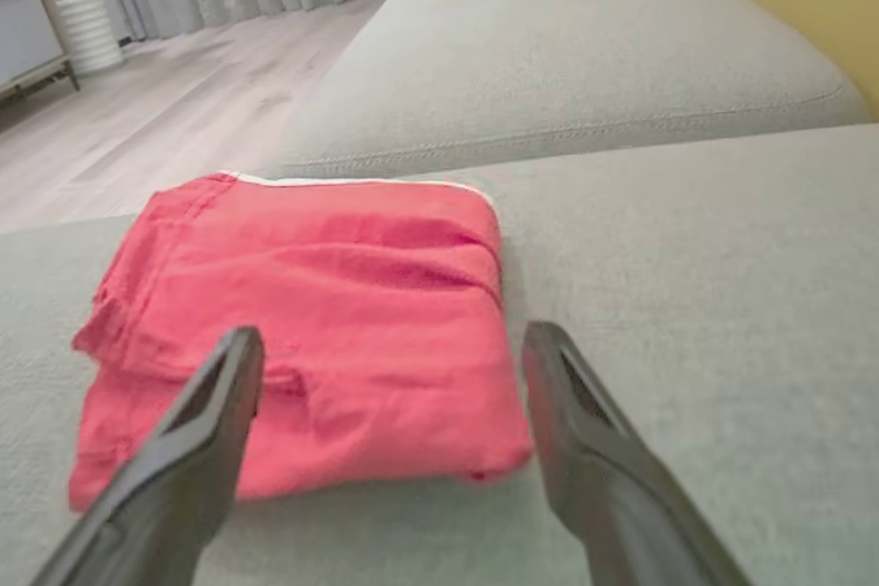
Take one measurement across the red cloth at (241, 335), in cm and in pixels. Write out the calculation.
Actual size ≈ 15.5 cm
Edge pixels: (74, 346), (501, 318)
Size in pixels = √((501 - 74)² + (346 - 318)²) = 428 px
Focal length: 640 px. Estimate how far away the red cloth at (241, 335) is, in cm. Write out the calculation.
Depth = focal length × actual size / size in pixels = 640 × 15.5 / 428 = 23.2 cm
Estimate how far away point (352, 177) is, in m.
0.60
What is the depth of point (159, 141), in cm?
197.5
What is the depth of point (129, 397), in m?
0.22
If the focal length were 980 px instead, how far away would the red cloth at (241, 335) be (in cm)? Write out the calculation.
Depth = focal length × actual size / size in pixels = 980 × 15.5 / 428 = 35.5 cm
